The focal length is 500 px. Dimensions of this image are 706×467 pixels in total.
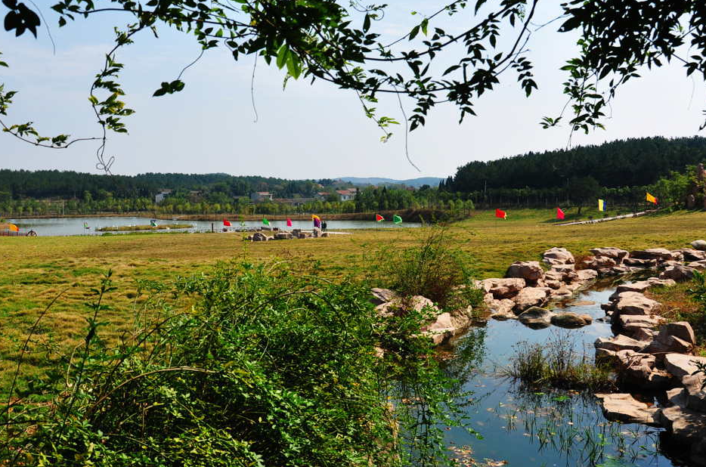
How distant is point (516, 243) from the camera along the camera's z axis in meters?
24.4

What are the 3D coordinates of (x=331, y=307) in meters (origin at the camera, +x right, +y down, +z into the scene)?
(-0.17, 0.57, 3.83)

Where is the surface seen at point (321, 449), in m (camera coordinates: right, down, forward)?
(-0.20, 1.35, 3.16)

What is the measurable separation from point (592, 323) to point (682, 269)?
474 centimetres

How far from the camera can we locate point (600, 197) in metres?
69.5

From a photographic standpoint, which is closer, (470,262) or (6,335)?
(6,335)

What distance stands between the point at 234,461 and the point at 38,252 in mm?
26837

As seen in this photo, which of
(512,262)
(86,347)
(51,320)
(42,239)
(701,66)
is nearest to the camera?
(86,347)

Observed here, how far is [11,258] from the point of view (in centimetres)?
2105

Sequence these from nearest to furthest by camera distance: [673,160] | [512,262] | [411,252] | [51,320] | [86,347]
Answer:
[86,347], [51,320], [411,252], [512,262], [673,160]

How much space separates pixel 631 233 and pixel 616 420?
28.0m

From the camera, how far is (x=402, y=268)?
11.5m

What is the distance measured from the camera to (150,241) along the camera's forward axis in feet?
108

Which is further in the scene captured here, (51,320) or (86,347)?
(51,320)

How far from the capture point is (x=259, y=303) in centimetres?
381

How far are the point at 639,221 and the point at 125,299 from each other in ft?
141

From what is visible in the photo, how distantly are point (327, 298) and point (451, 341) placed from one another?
6.65 m

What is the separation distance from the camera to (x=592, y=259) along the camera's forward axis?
1872 cm

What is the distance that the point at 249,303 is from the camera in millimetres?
3799

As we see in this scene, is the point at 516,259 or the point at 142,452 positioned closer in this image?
the point at 142,452

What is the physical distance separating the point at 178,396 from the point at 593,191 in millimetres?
75473

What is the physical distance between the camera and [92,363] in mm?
2795

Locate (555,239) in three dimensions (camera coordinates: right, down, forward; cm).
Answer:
(1062, 33, 2677)
